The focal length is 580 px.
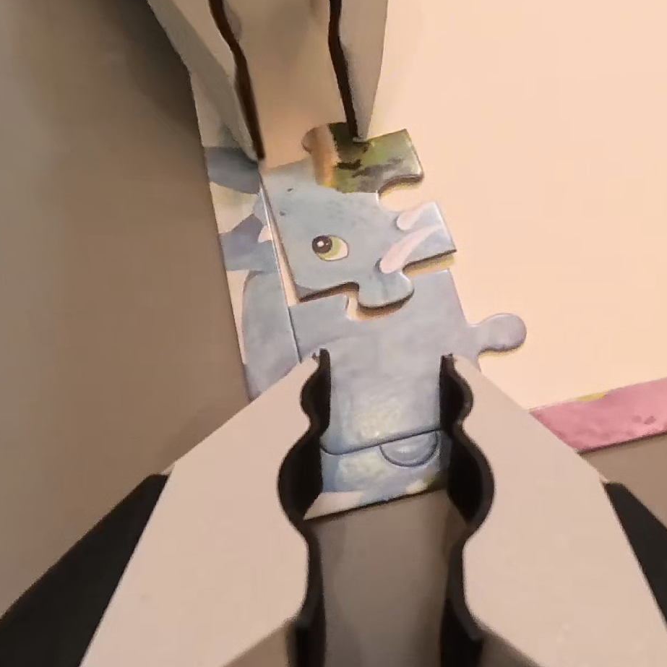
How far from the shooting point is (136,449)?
0.16 m

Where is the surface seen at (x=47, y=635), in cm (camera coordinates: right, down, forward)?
(-3.4, 3.6, 6.8)

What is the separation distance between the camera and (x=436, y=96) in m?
0.19

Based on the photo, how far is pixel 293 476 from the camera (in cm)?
9.7

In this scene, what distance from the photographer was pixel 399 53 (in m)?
0.20

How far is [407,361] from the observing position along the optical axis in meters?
0.16

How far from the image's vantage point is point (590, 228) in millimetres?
170

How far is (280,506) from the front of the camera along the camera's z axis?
0.09 m

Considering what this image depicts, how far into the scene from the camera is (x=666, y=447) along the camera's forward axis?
14.1cm

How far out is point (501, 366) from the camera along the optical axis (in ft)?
0.51
